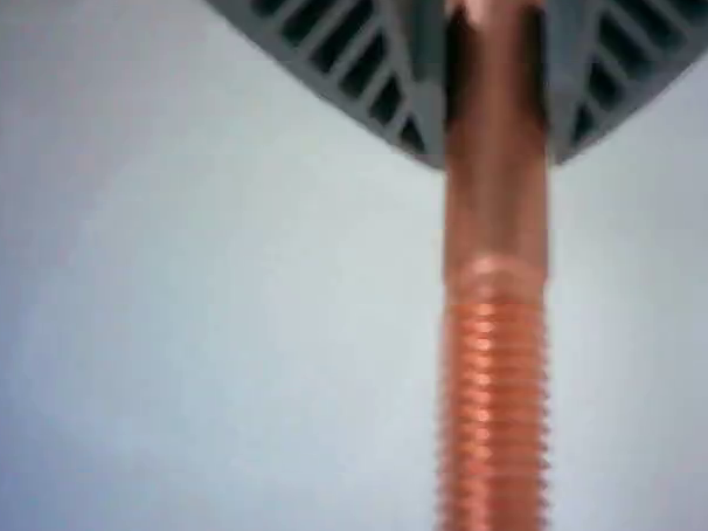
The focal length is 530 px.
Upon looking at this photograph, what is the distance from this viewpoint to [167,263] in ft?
0.606

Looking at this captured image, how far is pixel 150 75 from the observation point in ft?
0.529

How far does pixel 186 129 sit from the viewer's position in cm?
16.7

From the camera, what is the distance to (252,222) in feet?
0.582

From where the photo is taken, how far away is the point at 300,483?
22.1cm

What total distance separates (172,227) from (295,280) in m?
0.045

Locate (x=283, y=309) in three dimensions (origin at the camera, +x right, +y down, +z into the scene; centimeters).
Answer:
(-2.5, 1.6, 19.0)

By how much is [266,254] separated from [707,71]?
5.69 inches

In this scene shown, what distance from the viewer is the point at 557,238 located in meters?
0.174

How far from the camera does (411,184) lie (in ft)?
0.556

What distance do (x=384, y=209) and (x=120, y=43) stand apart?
0.094m

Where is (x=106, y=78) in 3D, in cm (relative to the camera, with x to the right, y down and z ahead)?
(-7.5, -5.7, 16.2)

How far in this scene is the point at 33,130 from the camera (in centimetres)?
16.9

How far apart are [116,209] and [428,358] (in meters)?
0.121
